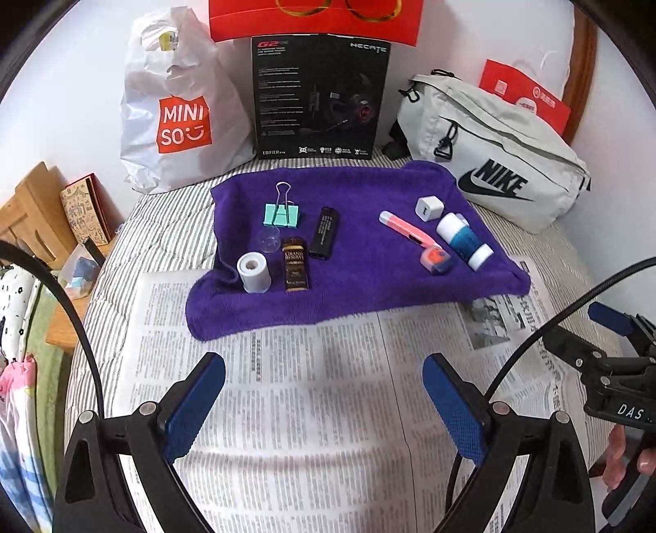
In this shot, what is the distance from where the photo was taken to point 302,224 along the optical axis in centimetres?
30.6

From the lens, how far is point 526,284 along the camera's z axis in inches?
9.91

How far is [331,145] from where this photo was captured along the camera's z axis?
0.398 metres

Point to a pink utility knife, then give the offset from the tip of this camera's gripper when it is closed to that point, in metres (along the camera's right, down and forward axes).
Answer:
[405, 231], offset (0.101, -0.101, 0.165)

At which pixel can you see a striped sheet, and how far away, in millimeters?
(172, 230), 302 millimeters

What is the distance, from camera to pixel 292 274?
0.816ft

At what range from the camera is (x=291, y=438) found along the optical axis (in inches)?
6.74

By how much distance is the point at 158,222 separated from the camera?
12.26 inches

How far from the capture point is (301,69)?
27.5 centimetres

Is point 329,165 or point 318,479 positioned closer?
point 318,479

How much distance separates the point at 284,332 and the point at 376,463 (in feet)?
0.468

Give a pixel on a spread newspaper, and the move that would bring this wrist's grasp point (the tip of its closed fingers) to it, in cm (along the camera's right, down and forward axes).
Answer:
(312, 410), offset (-1.0, 6.8, 5.7)

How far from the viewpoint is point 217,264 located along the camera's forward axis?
0.746 feet

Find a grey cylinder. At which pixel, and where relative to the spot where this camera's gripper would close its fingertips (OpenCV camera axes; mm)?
(253, 272), offset (-64, -46, 94)

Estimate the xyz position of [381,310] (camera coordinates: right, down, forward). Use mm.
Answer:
(56, 26, 243)

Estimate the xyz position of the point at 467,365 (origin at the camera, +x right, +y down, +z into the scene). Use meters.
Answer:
(0.142, 0.080, 0.212)

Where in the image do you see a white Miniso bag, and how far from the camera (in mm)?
(176, 115), 242 mm

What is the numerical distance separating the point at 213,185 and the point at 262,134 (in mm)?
120

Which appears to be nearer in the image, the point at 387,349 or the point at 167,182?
the point at 387,349

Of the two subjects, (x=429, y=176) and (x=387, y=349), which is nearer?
(x=387, y=349)

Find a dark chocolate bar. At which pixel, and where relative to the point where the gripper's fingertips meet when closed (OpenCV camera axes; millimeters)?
(295, 267), offset (-29, -52, 124)

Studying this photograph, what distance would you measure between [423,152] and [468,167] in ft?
0.263

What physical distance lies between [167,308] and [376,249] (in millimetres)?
245
